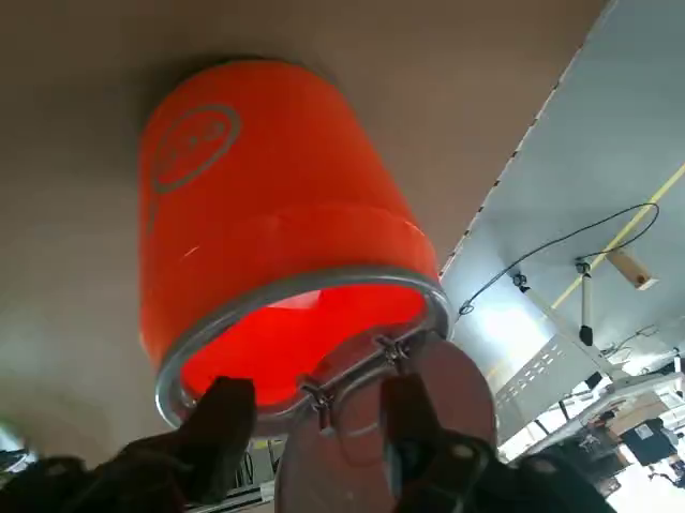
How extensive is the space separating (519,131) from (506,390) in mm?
2301

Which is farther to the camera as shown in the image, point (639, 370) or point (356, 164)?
point (639, 370)

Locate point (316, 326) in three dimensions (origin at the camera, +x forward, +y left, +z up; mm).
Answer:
(317, 20, -53)

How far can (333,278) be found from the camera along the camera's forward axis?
6.71 inches

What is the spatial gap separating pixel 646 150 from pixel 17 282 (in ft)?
7.16

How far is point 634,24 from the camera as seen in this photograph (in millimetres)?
1305

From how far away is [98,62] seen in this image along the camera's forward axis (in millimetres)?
267

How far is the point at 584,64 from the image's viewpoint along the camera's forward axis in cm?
136.2

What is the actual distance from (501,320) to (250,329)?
2.44 metres

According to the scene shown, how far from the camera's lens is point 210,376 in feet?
0.82

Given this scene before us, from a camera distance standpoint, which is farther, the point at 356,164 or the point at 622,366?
the point at 622,366

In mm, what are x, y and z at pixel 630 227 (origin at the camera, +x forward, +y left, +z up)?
(2209, -1559, 157)

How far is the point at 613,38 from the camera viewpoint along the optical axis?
1.32 metres

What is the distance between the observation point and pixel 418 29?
0.32 meters

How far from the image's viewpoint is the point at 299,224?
0.600 feet

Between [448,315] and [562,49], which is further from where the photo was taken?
[562,49]

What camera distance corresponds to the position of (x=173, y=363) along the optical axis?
180 mm

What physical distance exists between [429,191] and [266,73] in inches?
9.15

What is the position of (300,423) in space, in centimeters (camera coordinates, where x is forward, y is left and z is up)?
(27.0, 2.7, -11.0)

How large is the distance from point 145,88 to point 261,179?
0.15m

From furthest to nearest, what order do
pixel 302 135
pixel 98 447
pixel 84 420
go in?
pixel 98 447 → pixel 84 420 → pixel 302 135

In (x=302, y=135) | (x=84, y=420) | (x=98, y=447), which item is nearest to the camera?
(x=302, y=135)
